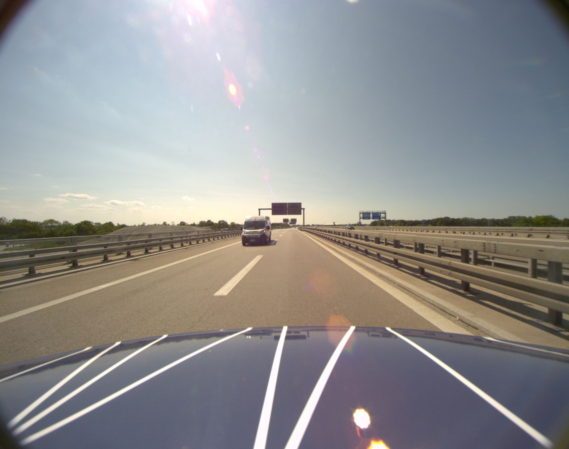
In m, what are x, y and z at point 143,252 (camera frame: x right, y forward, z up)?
(-9.11, 12.80, -1.66)

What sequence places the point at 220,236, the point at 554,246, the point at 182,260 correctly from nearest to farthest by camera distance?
the point at 182,260
the point at 554,246
the point at 220,236

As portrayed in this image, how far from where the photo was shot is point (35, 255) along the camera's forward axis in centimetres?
683

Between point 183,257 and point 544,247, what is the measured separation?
22.1 m

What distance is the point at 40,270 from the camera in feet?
25.6

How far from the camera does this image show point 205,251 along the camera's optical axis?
13.9 meters

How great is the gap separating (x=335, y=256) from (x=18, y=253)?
12435mm

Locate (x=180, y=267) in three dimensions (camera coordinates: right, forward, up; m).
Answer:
(-4.51, 8.62, -1.74)

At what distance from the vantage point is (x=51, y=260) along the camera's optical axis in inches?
278

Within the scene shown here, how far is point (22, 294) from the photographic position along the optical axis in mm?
5516

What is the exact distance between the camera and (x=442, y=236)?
2340 centimetres

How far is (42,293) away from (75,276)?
7.00 ft

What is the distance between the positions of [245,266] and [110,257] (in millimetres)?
6655

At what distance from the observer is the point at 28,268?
649cm

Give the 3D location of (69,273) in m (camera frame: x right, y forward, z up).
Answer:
(-8.14, 7.51, -1.77)

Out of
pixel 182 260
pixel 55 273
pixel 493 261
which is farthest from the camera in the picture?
pixel 182 260

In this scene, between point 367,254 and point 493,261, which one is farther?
point 367,254

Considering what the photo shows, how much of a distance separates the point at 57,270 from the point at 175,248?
23.4 ft

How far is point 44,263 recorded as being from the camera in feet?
22.6

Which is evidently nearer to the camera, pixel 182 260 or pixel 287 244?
pixel 182 260

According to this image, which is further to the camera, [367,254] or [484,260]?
[367,254]

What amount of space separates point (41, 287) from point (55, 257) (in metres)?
3.02

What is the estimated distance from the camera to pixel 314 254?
1075 centimetres
